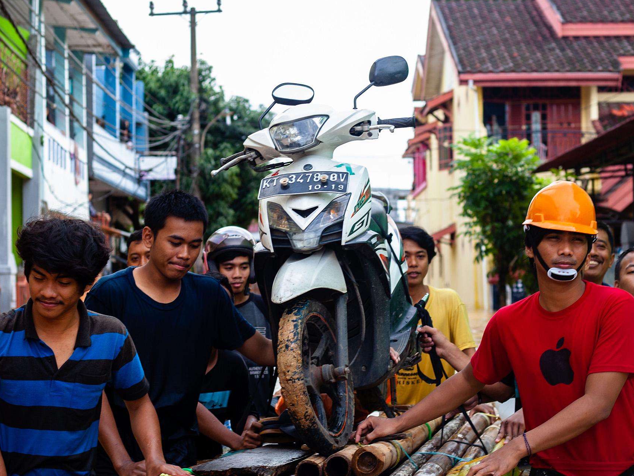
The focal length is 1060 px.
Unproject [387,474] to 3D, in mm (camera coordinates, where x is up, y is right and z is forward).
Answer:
(-963, 287, 4263)

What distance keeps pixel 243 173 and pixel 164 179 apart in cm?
306

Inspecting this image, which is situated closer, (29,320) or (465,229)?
(29,320)

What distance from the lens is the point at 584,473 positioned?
4.10 metres

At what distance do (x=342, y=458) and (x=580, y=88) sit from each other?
87.5 ft

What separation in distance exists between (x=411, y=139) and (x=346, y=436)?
36.7 metres

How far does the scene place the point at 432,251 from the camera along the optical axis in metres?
6.15

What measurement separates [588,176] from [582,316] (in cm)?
2551

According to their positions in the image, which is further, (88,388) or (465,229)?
(465,229)

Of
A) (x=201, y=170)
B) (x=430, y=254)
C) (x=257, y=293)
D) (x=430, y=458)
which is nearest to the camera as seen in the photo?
(x=430, y=458)

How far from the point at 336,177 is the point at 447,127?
30.6 m

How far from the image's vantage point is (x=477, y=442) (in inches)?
209

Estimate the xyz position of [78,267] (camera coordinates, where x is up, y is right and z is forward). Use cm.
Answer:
(-10, -81, 361)

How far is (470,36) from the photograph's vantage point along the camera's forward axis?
3067 cm

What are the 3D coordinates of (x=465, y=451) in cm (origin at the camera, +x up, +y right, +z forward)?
(-105, 73, 516)

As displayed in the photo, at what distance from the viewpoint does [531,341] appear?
402 centimetres

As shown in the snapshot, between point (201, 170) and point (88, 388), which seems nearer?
point (88, 388)

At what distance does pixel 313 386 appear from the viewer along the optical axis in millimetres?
4372

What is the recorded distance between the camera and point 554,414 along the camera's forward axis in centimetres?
399

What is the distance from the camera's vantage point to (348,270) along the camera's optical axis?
485 cm

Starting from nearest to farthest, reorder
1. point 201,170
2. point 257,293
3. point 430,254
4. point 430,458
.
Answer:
point 430,458 → point 430,254 → point 257,293 → point 201,170

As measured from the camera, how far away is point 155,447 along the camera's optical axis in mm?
3921

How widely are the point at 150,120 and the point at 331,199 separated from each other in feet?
98.8
